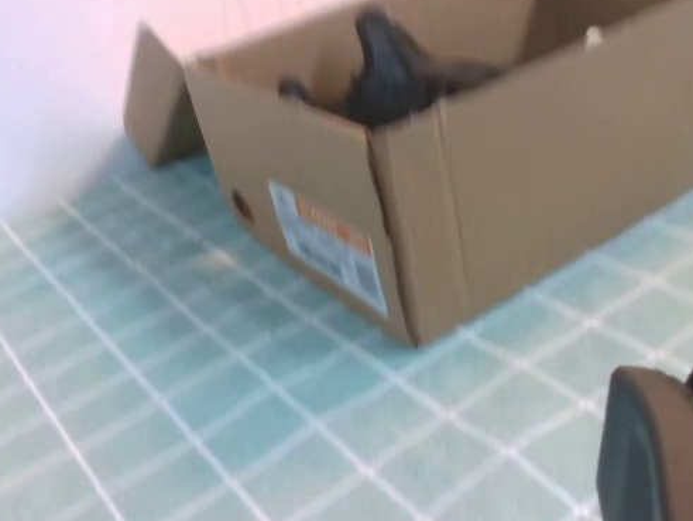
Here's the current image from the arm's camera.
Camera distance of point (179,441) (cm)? Depth: 41.4 cm.
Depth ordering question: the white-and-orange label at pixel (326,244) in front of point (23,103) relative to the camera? yes
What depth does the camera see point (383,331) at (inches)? The depth is 17.8 in.
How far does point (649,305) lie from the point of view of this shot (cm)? 42.6 cm or so.
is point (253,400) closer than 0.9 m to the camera yes
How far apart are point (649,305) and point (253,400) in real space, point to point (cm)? Around 20.3 cm, point to point.
